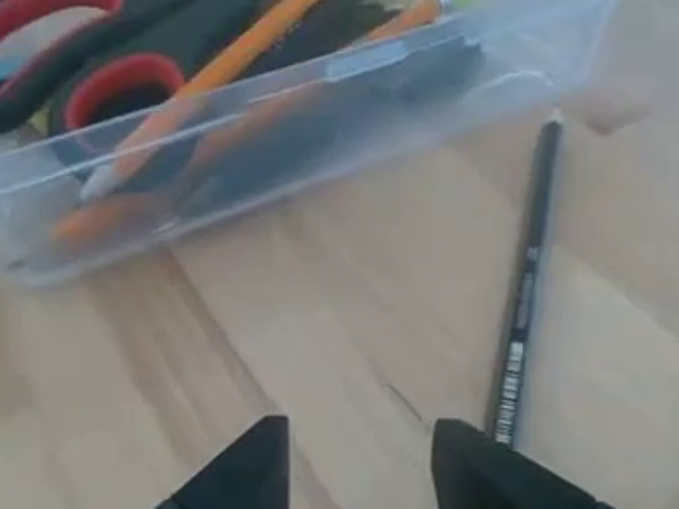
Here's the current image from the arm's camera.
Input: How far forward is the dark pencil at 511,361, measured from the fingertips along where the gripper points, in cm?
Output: The forward offset of the dark pencil at 511,361 from the gripper's fingertips along the gripper's axis is 4.2 cm.
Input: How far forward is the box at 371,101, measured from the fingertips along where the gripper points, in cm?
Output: The forward offset of the box at 371,101 from the gripper's fingertips along the gripper's axis is 11.3 cm.
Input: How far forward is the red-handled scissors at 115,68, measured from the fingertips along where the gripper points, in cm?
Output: The forward offset of the red-handled scissors at 115,68 from the gripper's fingertips along the gripper's axis is 10.6 cm.
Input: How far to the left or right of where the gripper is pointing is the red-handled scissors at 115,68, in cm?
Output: The lateral move that lines the hand up with the red-handled scissors at 115,68 is 6.8 cm to the left.
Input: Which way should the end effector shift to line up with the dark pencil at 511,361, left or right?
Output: Relative to the end effector, the dark pencil at 511,361 falls on the right.
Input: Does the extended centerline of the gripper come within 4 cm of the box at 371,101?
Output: no
